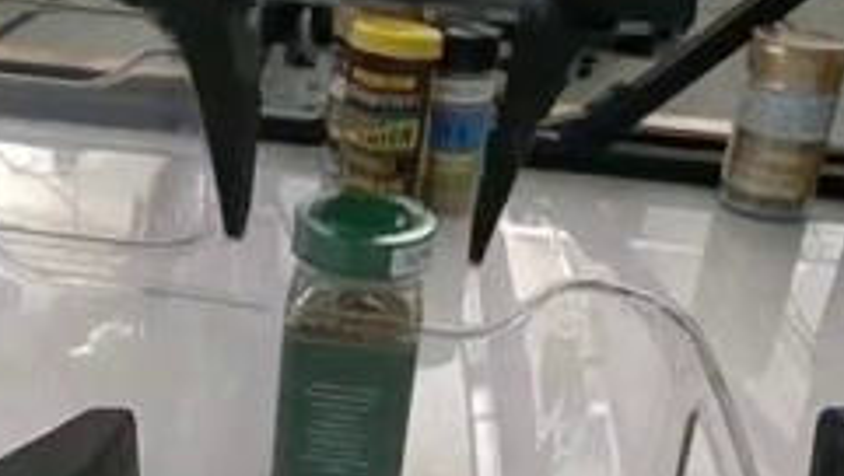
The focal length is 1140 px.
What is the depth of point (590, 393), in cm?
47.7
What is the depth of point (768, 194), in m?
0.708
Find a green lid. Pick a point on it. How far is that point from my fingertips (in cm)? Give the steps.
Where the fingertips would meet: at (483, 454), depth ≈ 11.0 cm
Green lid: at (362, 232), depth ≈ 34.6 cm
Forward = object depth − fingertip depth = 34.6 − 11.0 = 23.6 cm
Right of the fingertips ≈ -1.5 cm
Down from the fingertips ≈ -2.6 cm
Total distance = √(forward² + right² + down²) = √(23.6² + (-1.5)² + (-2.6)²) = 23.8 cm
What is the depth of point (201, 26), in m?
0.341
